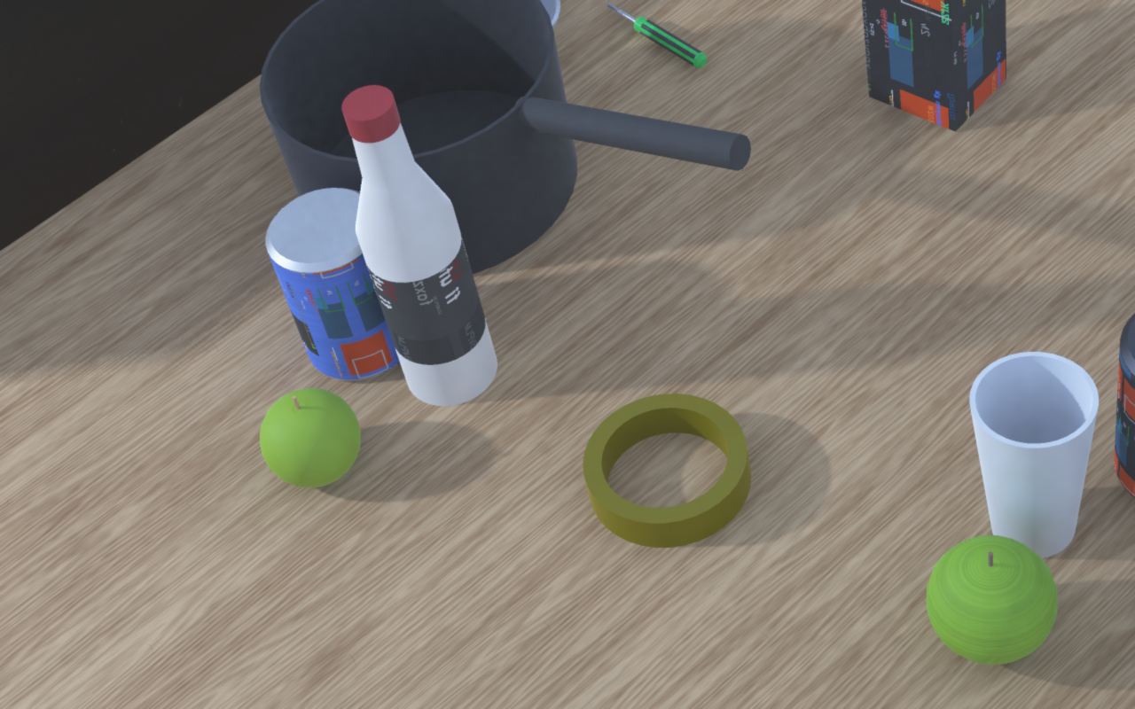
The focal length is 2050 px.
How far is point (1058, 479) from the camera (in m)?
1.096
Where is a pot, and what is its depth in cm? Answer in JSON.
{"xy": [451, 100], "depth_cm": 150.2}
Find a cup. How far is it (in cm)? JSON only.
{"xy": [1029, 472], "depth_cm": 108.9}
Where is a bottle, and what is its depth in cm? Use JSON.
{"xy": [417, 260], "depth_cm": 121.2}
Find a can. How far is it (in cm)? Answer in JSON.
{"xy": [330, 285], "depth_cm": 126.6}
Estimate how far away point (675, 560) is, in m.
1.199
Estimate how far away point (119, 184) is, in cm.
150.7
